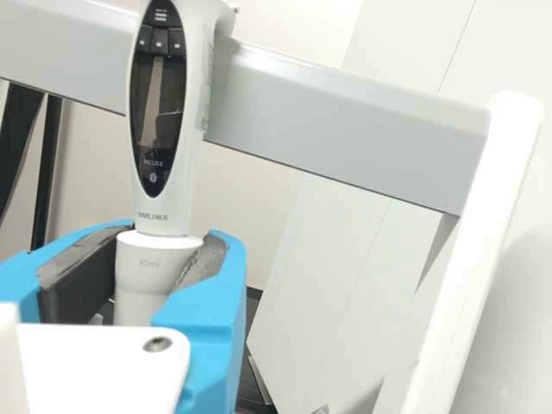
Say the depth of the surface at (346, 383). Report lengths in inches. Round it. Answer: 13 in
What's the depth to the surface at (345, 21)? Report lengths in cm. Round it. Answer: 91 cm
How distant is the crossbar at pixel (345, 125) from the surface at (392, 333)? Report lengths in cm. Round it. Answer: 19 cm
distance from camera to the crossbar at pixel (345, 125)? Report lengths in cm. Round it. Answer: 18 cm
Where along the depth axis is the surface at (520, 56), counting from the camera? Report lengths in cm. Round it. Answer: 24 cm
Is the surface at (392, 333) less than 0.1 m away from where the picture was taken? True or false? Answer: false
